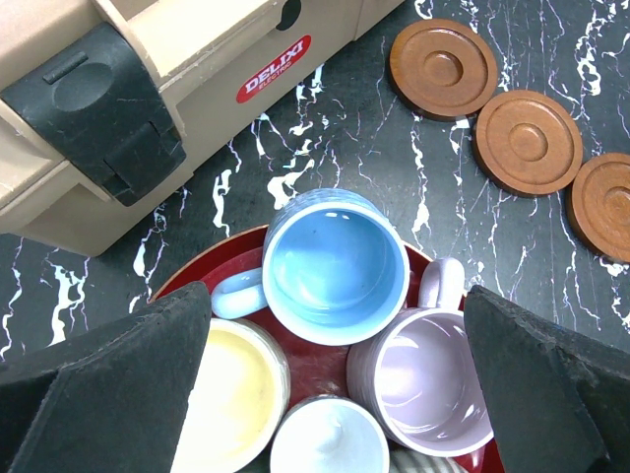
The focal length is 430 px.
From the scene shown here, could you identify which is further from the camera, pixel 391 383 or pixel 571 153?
pixel 571 153

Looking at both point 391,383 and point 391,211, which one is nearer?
point 391,383

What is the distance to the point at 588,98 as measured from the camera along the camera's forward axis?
422 mm

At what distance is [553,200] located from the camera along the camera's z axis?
39.1cm

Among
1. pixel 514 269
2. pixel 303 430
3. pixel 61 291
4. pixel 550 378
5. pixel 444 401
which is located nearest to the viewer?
pixel 550 378

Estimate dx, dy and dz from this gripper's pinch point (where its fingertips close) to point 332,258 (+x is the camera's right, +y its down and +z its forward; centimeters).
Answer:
(0.6, -0.2, 17.9)

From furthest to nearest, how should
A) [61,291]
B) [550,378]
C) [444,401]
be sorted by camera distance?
1. [61,291]
2. [444,401]
3. [550,378]

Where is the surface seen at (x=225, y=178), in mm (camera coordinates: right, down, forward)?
(-77, -50, 377)

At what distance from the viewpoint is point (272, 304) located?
0.862ft

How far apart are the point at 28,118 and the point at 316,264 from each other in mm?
214

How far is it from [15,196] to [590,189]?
43.6 centimetres

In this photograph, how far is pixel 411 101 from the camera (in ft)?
1.302

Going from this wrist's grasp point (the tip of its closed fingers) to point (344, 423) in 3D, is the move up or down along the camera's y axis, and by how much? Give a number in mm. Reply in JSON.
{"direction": "down", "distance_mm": 92}

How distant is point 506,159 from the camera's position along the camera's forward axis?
390mm

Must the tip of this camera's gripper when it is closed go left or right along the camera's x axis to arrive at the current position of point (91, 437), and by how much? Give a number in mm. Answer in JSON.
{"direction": "left", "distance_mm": 50}

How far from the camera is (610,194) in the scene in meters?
0.390

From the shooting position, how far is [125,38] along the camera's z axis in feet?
0.550

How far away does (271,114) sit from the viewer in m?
0.395

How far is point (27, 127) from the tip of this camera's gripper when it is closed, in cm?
12.8

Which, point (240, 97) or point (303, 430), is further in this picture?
point (240, 97)

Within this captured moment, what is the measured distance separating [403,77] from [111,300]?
323mm

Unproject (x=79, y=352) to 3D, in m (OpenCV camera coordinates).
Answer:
(-0.047, 0.023, 0.087)

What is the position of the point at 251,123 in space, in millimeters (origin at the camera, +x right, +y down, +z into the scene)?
(-57, -102, 391)

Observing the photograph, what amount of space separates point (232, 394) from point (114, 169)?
14.3cm

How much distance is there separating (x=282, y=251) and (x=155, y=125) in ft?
0.478

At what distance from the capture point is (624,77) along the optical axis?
431 millimetres

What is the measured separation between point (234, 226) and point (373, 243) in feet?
0.441
